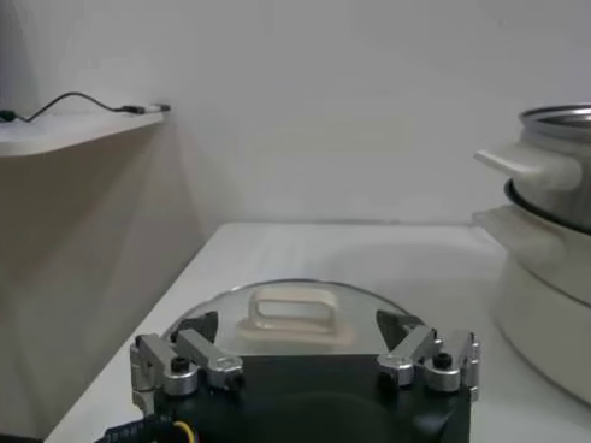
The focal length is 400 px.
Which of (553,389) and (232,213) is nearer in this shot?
(553,389)

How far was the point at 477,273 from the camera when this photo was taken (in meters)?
0.547

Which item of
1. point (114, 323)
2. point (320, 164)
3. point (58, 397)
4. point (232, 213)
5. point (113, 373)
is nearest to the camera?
point (113, 373)

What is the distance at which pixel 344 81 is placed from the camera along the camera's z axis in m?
0.667

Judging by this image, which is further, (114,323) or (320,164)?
(114,323)

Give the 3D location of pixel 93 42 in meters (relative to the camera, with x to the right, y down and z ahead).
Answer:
(-0.369, -0.325, 0.701)

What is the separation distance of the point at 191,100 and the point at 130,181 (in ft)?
0.675

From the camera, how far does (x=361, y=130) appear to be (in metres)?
0.687

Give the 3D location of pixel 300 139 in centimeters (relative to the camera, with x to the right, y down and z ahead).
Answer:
(0.8, -14.6, 70.5)

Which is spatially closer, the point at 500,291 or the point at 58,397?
the point at 500,291

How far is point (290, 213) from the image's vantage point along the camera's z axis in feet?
2.458

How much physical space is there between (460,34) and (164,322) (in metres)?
0.600

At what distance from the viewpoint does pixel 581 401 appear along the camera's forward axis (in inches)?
13.06

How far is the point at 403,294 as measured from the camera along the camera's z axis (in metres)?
0.502

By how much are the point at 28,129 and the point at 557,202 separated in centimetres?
60.6

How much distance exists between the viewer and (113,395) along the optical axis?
34.6cm

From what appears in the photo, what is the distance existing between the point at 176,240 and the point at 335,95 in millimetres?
416

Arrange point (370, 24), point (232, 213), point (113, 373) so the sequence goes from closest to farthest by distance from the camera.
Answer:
point (113, 373) < point (370, 24) < point (232, 213)

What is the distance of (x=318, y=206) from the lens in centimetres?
73.8

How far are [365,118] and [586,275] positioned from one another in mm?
447

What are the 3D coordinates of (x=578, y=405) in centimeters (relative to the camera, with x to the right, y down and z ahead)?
(23.1, 15.0, 33.0)

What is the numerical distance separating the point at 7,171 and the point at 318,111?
657 millimetres

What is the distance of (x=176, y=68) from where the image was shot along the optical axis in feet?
2.284
